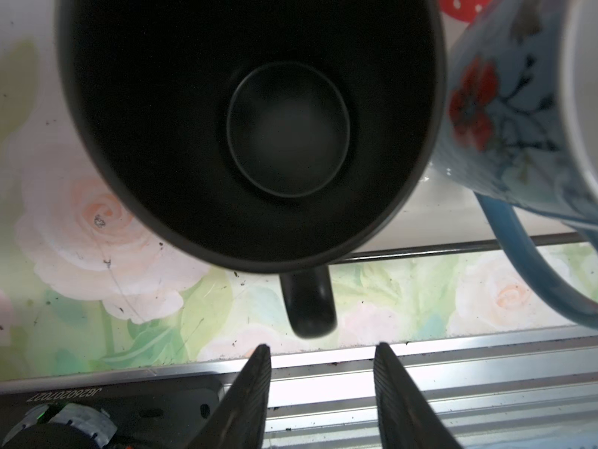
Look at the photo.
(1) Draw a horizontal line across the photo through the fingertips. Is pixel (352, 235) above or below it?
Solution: Above
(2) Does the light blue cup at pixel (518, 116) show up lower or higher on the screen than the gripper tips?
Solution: Higher
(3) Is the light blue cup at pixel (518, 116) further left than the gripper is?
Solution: No
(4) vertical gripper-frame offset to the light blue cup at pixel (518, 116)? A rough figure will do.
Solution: Up: 8 centimeters
